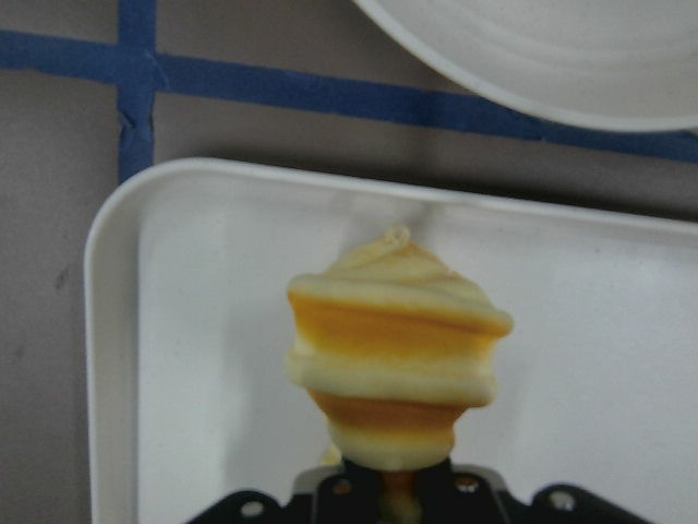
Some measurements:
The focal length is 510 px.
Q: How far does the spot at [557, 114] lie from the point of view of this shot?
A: It's 118 millimetres away.
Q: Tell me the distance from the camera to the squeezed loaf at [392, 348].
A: Its depth is about 124 millimetres.
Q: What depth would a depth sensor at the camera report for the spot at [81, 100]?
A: 142 millimetres or so.
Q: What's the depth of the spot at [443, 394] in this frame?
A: It's roughly 125 millimetres from the lens.
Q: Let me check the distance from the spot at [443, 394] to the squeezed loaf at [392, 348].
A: Around 17 millimetres, point to point.
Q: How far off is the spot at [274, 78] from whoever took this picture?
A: I'd estimate 142 millimetres.
